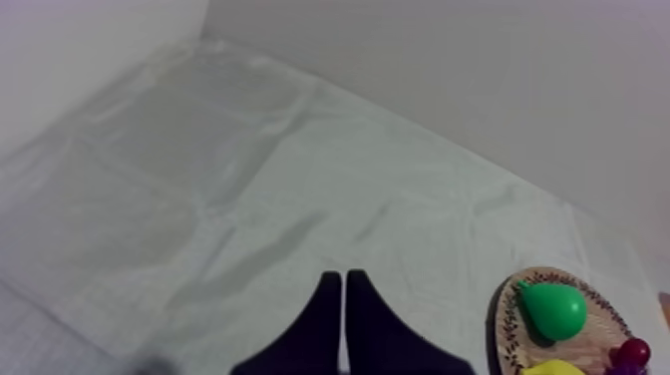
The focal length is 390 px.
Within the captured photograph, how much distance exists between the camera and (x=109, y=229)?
0.32 metres

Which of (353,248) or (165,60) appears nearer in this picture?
(353,248)

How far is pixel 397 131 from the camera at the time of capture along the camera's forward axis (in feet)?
2.05

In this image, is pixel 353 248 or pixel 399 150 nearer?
pixel 353 248

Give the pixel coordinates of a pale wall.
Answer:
[449,59]

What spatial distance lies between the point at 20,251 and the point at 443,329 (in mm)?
413

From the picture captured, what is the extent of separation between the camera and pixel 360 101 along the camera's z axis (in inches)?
25.92

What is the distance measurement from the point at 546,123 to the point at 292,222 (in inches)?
19.78

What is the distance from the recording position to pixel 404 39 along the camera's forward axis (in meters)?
0.61

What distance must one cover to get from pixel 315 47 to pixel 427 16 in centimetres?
20.2

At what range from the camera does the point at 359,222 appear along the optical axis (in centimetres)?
43.4

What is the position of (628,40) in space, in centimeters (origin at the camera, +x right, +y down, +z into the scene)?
(52.8, -27.0, 50.4)

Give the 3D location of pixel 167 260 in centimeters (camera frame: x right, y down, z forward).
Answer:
(-14.9, 6.3, 31.8)

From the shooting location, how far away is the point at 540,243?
0.54m

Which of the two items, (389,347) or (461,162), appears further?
(461,162)

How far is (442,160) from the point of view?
24.04 inches

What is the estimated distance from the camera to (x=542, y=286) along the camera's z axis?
38.6 centimetres

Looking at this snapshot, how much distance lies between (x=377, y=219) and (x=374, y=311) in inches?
14.07
